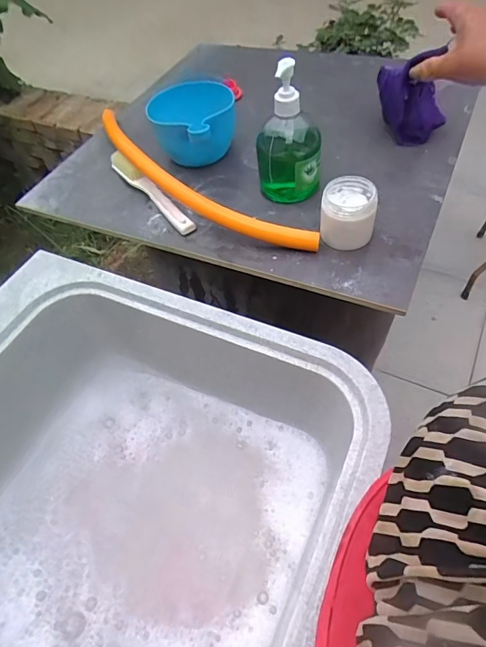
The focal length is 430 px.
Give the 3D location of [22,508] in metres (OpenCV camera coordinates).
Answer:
(-0.310, 0.261, 0.603)

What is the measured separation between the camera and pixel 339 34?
1.35 metres

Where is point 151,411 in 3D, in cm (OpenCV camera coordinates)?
(-14.4, 13.8, 67.3)

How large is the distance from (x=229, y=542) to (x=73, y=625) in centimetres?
20.4

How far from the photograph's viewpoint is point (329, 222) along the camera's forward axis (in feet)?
1.67

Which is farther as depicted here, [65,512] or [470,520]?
[65,512]

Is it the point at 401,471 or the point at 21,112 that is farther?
the point at 21,112

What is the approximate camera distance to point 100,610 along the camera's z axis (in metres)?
0.52

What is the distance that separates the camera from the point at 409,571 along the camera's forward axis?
7.55 inches

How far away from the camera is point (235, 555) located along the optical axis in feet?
1.76

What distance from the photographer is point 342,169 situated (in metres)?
0.67

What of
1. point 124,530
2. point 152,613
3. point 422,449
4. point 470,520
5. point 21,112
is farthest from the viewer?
point 21,112

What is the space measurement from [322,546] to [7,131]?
2.28 m

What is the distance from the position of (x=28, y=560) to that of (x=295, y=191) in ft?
2.00

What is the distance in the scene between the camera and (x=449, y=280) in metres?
1.70

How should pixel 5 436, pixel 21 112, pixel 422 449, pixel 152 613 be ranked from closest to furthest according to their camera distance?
pixel 422 449, pixel 152 613, pixel 5 436, pixel 21 112

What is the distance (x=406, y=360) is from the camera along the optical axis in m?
1.52

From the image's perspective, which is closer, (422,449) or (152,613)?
(422,449)

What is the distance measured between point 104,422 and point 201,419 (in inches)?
6.08

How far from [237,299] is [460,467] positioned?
19.57 inches

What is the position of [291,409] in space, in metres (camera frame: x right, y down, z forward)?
(0.070, 0.125, 0.622)

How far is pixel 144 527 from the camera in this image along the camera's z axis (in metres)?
0.57

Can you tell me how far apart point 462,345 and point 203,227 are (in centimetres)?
130.6
